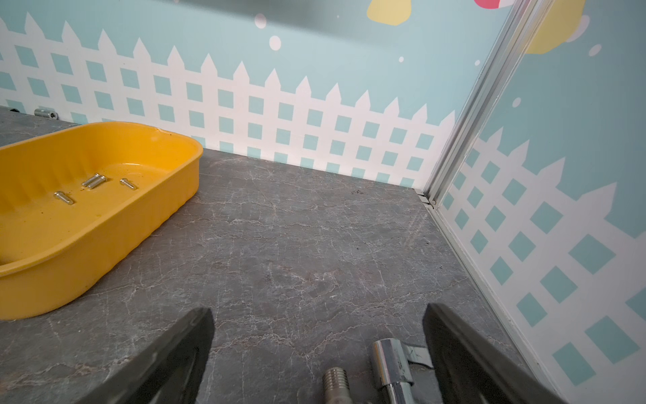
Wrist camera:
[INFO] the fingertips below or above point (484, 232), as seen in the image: below
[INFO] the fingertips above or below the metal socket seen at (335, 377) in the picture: above
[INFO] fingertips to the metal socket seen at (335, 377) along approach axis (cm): 3
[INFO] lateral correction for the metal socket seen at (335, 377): right
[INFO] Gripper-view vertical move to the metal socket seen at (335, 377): down
